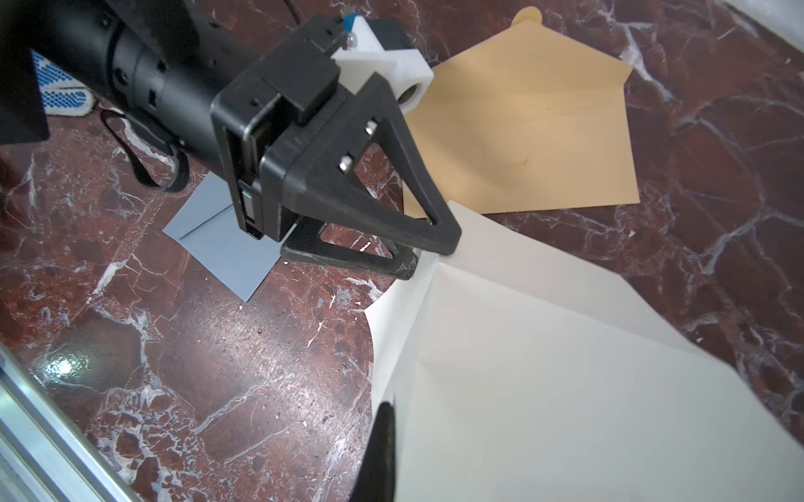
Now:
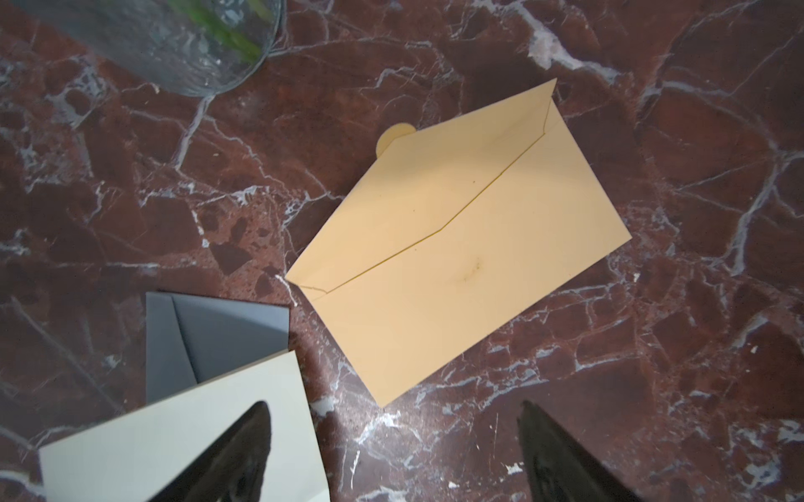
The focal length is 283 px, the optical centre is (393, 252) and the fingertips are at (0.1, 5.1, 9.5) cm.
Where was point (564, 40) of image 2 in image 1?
[646, 60]
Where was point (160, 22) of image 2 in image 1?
out of view
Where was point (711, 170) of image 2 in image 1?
[713, 191]
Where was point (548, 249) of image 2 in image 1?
[578, 179]
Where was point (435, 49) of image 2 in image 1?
[562, 22]
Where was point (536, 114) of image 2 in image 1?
[609, 89]
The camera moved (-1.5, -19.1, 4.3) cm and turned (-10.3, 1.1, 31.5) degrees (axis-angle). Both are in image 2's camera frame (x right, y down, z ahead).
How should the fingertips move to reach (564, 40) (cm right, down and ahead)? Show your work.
Match in image 1: (646, 60)
Lens distortion: small
With the camera's turn undone = (646, 60) rotated by (10.3, -1.1, -31.5) degrees = (509, -153)
Shift in y = -153 - 40 = -193 px
Pixels from centre = -153 - 252 = -405 px
Depth = (focal length * move down - pixels from centre * move ahead) / shift = (283 * (-19.1) - (-405) * 4.3) / (-193) = (-5405.3 - (-1741.5)) / (-193) = -3663.8 / (-193) = 19.0 cm
Right of the camera ~ 11.6 cm
Down from the camera ~ -13.3 cm
Offset = (right, down, depth) - fingertips = (11.6, -13.3, 19.0) - (0.1, 5.1, 9.5) = (11.5, -18.4, 9.5) cm
Between the fingers? no
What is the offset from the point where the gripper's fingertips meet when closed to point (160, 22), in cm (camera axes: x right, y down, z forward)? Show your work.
Match in image 1: out of view, so can't triangulate
Depth ~ 14.4 cm
Right of the camera ~ -11.9 cm
Down from the camera ~ -11.0 cm
Offset = (right, down, depth) - fingertips = (-11.9, -11.0, 14.4) - (0.1, 5.1, 9.5) = (-12.0, -16.1, 4.9) cm
Between the fingers? no
